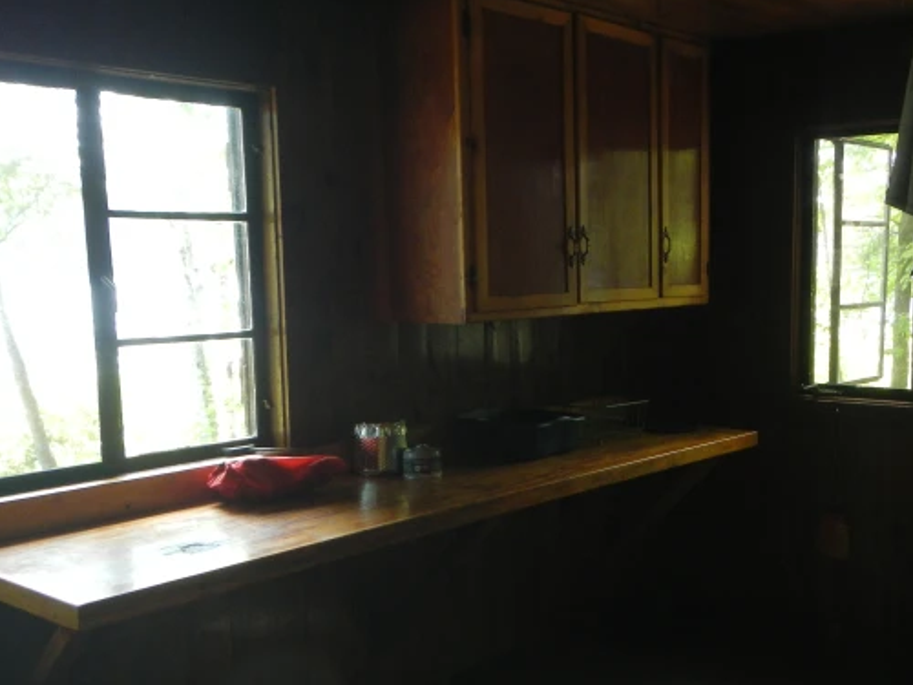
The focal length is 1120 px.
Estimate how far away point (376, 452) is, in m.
3.168
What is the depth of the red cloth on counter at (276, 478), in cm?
280.1
